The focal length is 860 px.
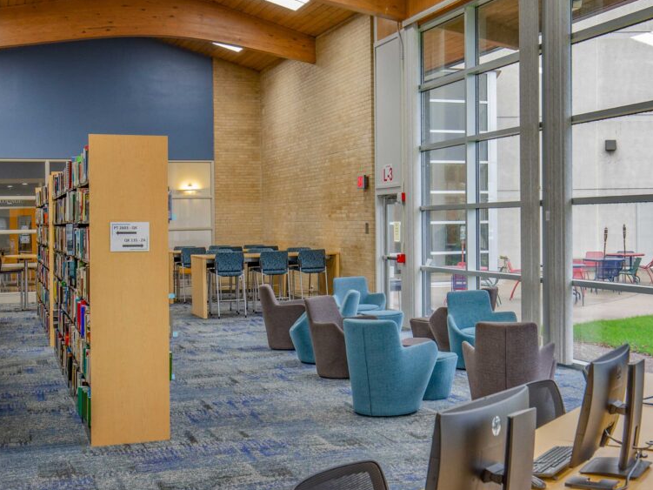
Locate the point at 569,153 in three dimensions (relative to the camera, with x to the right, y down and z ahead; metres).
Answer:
(2.39, -0.90, 8.23)

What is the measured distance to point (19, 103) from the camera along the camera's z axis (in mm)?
16453

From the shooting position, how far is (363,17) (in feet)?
42.1

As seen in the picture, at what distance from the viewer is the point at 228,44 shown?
14792mm

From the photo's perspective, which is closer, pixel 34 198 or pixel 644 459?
pixel 644 459

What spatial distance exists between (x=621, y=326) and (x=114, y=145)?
515 centimetres

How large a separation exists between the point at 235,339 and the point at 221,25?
6.12m

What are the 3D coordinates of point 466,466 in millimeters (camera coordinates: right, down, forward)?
(336, 531, 2047)

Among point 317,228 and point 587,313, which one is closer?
point 587,313

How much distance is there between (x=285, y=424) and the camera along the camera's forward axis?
6499mm

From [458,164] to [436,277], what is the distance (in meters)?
1.61

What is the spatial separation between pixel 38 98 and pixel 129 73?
1698 millimetres

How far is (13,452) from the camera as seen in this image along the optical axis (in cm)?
596

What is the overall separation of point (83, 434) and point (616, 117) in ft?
17.2

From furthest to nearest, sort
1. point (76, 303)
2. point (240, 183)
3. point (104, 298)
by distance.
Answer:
point (240, 183) > point (76, 303) > point (104, 298)

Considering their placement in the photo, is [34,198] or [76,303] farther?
[34,198]

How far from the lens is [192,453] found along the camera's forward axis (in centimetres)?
580

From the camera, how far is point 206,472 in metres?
5.33

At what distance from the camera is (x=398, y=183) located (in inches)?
459

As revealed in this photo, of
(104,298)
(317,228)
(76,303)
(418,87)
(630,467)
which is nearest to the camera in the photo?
(630,467)

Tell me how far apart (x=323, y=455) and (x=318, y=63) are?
33.4ft

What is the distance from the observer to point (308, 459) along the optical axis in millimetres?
5503

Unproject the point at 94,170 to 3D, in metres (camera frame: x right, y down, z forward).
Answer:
(-1.54, -0.50, 5.92)
